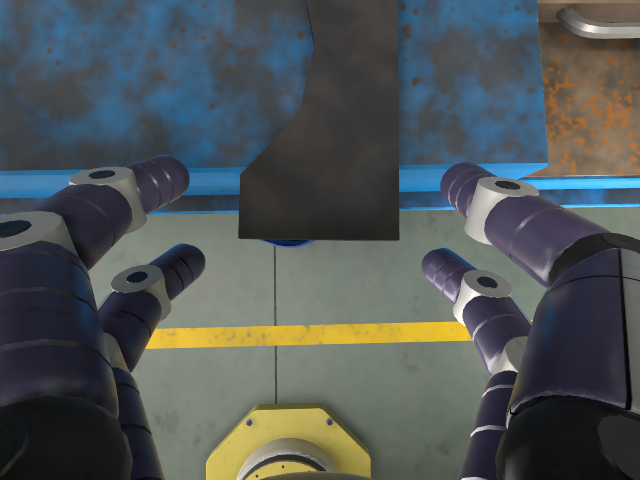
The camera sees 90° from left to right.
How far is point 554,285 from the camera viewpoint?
9.4 centimetres

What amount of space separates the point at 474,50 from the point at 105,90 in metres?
0.312

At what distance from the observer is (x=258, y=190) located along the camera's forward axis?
24.9 centimetres

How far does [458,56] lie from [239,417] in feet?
4.071

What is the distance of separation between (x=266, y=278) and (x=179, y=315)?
34.2 cm

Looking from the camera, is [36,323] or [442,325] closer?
[36,323]

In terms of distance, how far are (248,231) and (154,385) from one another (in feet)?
3.837

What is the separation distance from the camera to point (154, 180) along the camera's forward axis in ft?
0.529

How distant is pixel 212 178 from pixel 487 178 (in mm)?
218

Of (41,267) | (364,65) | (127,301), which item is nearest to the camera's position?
(41,267)

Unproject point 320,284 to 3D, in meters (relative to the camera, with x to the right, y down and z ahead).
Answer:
(0.002, 0.165, 1.178)

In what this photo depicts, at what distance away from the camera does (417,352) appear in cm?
116.6

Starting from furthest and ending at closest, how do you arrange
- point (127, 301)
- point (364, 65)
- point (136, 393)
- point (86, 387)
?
1. point (364, 65)
2. point (127, 301)
3. point (136, 393)
4. point (86, 387)

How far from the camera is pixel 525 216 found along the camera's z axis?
0.127 metres

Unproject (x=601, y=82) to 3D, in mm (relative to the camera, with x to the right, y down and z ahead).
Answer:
(287, -161, 325)

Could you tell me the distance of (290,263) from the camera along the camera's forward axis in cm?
118.2

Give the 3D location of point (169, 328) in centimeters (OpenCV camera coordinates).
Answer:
(-54.6, 32.1, 115.6)

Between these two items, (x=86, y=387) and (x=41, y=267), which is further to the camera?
(x=41, y=267)

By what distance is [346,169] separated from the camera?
0.824ft

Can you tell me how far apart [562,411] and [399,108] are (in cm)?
25.5

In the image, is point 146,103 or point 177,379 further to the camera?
point 177,379

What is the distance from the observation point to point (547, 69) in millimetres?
325

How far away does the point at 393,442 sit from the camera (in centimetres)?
114.1
